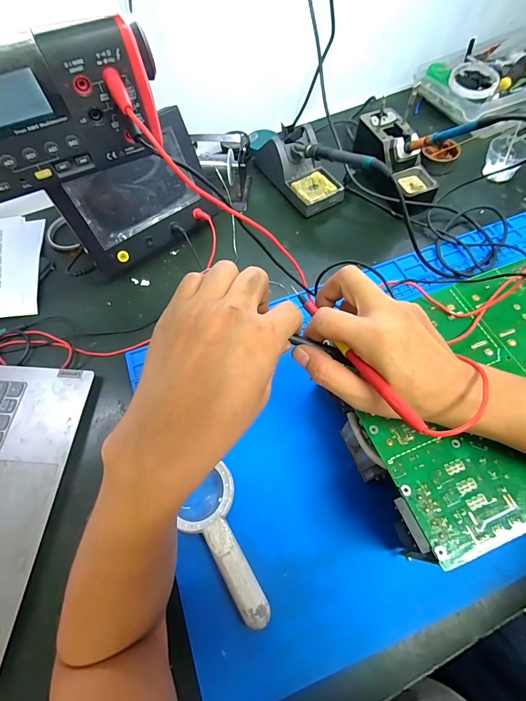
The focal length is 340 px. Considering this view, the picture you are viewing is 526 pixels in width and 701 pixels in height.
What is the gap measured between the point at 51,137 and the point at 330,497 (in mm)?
407

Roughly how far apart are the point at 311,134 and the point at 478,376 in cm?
50.7

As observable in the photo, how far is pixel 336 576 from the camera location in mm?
343

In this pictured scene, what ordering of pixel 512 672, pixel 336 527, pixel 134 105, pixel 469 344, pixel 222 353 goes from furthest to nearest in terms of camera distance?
pixel 512 672, pixel 336 527, pixel 469 344, pixel 134 105, pixel 222 353

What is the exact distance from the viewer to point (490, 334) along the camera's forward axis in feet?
1.079

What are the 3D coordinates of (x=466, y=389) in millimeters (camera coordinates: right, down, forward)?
(144, 28, 240)

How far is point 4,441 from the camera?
0.408 m

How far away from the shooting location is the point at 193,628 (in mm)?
327

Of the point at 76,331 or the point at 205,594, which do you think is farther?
the point at 76,331

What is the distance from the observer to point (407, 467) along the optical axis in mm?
276

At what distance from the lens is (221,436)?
0.594ft

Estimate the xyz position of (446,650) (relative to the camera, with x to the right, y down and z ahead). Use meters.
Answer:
(0.171, 0.280, 0.315)

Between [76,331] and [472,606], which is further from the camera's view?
[76,331]

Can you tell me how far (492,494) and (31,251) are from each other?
2.274ft

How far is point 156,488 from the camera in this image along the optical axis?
17.2cm

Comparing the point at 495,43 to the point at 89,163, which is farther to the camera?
the point at 495,43

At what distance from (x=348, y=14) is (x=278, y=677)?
1081 millimetres

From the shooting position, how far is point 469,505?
0.858ft

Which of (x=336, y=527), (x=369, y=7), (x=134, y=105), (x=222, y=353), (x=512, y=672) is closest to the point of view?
(x=222, y=353)

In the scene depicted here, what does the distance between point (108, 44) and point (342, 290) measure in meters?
0.218

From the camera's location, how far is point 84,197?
435mm

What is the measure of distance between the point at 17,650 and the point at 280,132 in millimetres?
850

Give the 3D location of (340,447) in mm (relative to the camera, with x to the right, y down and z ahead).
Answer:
(91, 113, 395)
